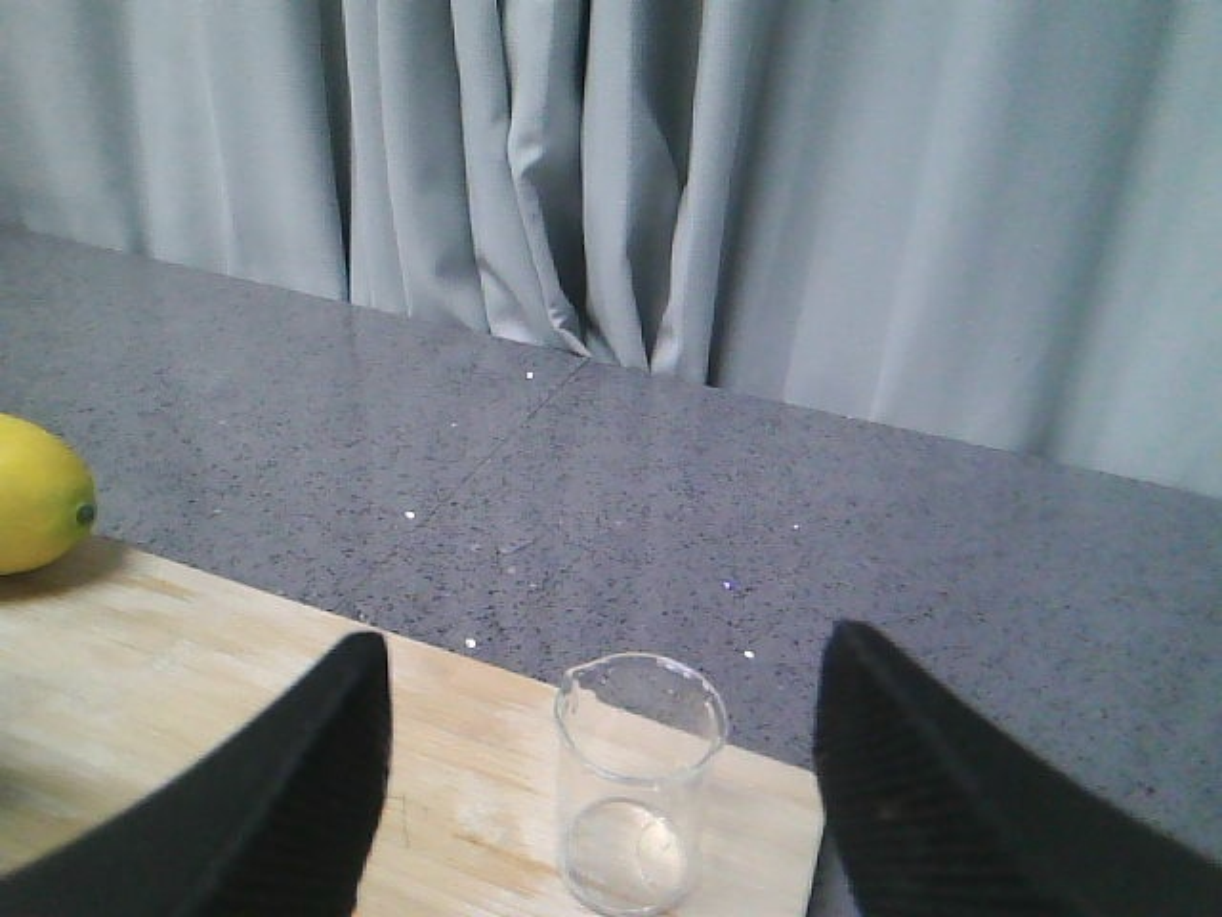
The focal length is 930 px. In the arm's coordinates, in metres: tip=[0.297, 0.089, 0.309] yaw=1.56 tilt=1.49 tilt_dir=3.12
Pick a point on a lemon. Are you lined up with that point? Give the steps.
Lemon: at (48, 507)
Where the gripper would land if lowered straight down: below the picture
Error right in the picture ≈ -0.212 m
Error up in the picture ≈ 0.228 m
Picture right, in the arm's axes = (cos(yaw), sin(yaw)) = (cos(1.56), sin(1.56)) = (0.011, 1.000)
Picture up, in the arm's axes = (-sin(yaw), cos(yaw)) = (-1.000, 0.011)
Move = error right × picture right + error up × picture up = -0.212 × (0.011, 1.000) + 0.228 × (-1.000, 0.011) = (-0.230, -0.209) m
Target = tip + move = (0.297, 0.089) + (-0.230, -0.209) = (0.067, -0.120) m
Length of the move = √((-0.230)² + (-0.209)²) = 0.311 m
Lined up (within 0.02 m)? 0.311 ≥ 0.02, so no
